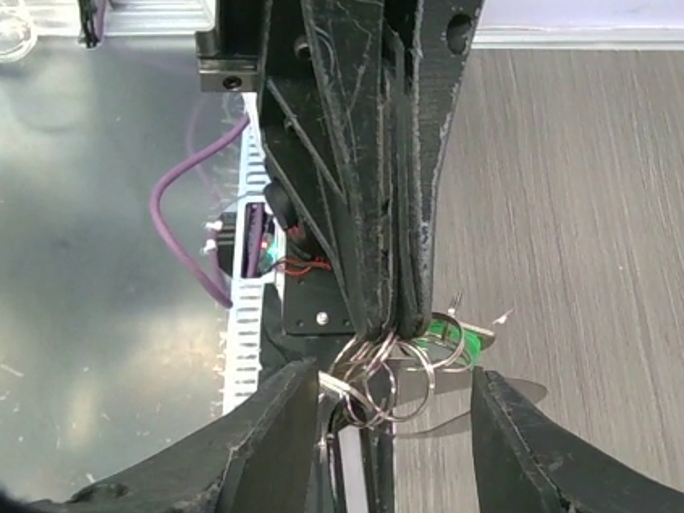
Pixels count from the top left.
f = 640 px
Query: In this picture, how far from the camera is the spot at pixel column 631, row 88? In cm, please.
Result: around 66.0 cm
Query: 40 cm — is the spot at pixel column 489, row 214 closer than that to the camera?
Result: no
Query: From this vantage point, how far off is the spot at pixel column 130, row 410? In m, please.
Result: around 0.532 m
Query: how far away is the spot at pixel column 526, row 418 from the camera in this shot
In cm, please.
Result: around 10.4 cm
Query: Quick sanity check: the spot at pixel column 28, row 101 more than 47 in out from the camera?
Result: no
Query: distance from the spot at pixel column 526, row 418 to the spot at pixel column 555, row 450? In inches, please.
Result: around 0.6 in
